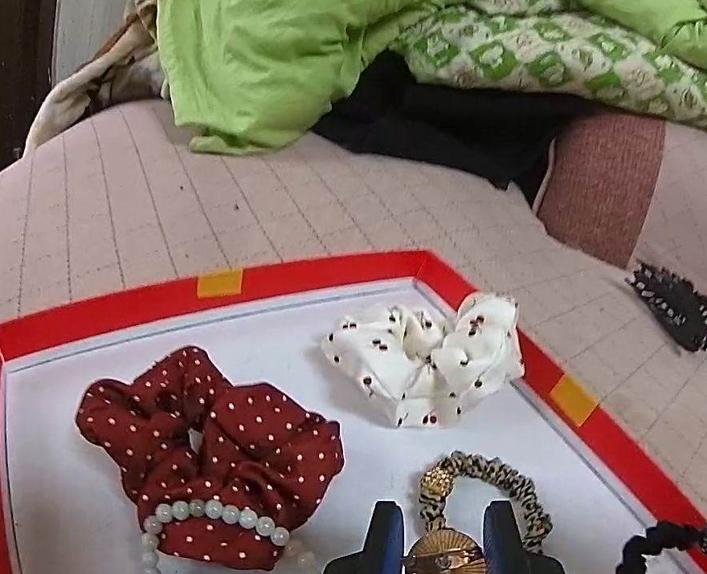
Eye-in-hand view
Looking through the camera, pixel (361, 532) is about 7 inches away.
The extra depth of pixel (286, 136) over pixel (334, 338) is 9 inches.
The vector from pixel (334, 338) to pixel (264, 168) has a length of 10 inches.
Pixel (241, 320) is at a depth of 10 inches.
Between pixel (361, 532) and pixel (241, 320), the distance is 5 inches.
